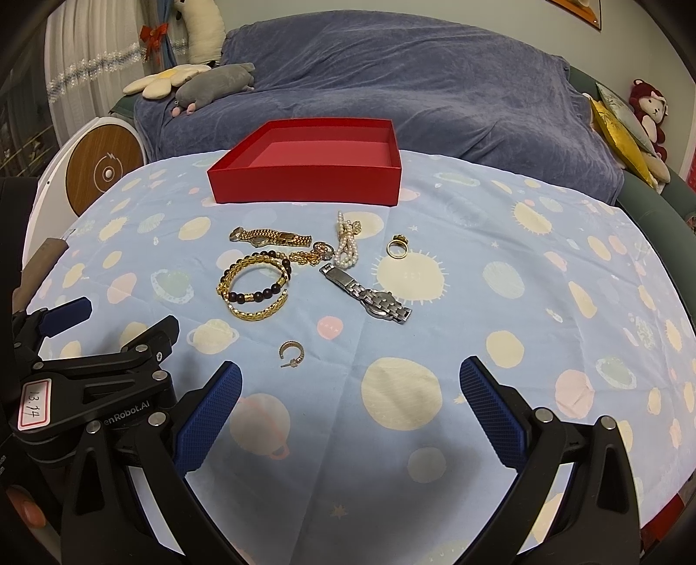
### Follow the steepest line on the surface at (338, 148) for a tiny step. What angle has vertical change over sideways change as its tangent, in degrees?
approximately 2°

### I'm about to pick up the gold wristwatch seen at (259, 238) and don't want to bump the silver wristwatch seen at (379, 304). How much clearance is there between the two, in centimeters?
approximately 3.7 cm

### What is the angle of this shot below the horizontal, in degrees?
approximately 48°

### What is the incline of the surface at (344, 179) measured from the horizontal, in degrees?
approximately 88°

